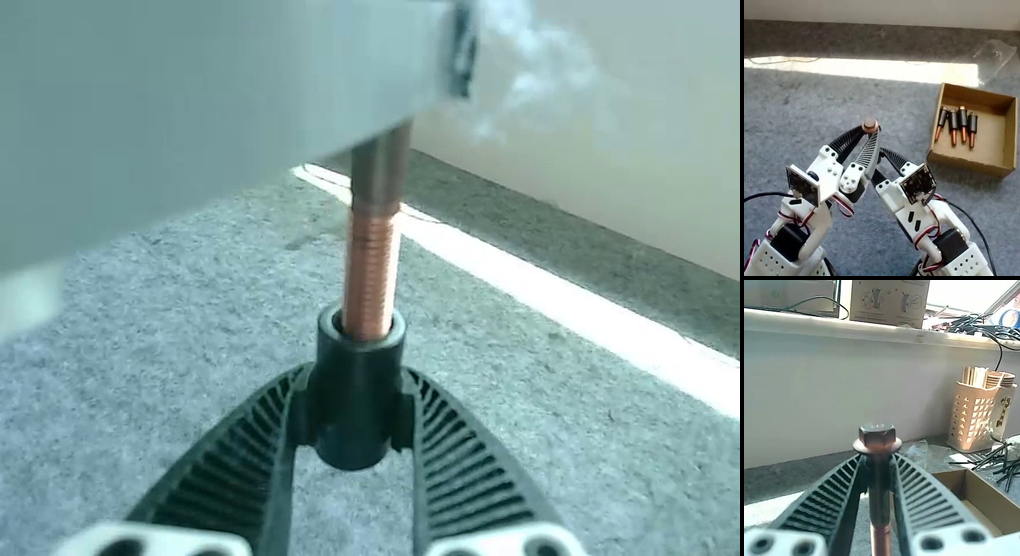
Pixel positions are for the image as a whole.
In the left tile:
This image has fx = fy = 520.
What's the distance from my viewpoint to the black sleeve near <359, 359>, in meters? Depth: 0.105 meters.
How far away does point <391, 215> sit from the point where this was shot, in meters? About 0.094 meters from the camera.
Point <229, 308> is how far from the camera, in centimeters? 32.2 centimeters or so.
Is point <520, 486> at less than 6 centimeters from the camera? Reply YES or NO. NO
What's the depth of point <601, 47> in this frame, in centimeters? Around 42.1 centimeters.
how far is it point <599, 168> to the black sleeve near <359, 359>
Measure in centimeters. They're about 41.8 centimeters apart.
